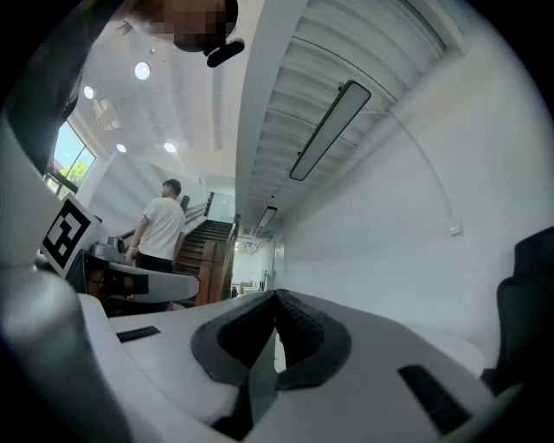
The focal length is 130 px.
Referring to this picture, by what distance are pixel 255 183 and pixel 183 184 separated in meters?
2.01

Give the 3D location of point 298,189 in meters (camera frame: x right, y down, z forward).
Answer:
(0.387, -0.671, 2.464)

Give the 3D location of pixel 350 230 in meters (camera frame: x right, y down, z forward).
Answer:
(0.820, 0.082, 1.373)

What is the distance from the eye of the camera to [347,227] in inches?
55.95

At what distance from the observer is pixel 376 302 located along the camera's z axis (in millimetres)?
861

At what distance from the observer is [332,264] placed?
61.24 inches

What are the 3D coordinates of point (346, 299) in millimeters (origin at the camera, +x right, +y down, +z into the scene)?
(739, 828, 1194)

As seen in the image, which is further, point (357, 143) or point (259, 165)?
point (259, 165)

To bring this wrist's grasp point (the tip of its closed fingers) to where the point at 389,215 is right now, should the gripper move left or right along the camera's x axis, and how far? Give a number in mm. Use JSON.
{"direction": "right", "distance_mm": 966}

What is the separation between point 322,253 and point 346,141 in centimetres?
156.2

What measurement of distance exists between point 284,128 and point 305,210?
1.60 meters

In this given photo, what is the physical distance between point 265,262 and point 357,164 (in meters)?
4.11

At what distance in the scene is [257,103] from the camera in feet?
2.87

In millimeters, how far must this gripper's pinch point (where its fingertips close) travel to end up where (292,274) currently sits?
2778

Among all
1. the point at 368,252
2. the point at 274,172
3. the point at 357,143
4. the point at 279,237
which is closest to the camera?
the point at 368,252

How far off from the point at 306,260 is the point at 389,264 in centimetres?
144.9

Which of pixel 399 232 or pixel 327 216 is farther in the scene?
pixel 327 216

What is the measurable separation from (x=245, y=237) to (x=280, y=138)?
3564 millimetres

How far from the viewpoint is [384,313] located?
2.470 feet

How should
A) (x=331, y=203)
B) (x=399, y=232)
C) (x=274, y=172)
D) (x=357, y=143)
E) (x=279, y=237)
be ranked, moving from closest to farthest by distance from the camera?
(x=399, y=232)
(x=357, y=143)
(x=331, y=203)
(x=274, y=172)
(x=279, y=237)

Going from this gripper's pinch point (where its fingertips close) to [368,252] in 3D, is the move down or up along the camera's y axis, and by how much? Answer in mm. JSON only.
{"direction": "down", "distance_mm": 224}

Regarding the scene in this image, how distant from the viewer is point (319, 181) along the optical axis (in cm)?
217.9

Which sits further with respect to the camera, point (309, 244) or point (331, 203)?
point (309, 244)

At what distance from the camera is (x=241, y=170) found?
5.729 feet

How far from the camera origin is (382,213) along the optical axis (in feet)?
3.27

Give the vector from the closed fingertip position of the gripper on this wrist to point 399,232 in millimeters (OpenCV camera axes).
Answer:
(972, 18, 707)

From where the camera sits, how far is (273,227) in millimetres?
4206
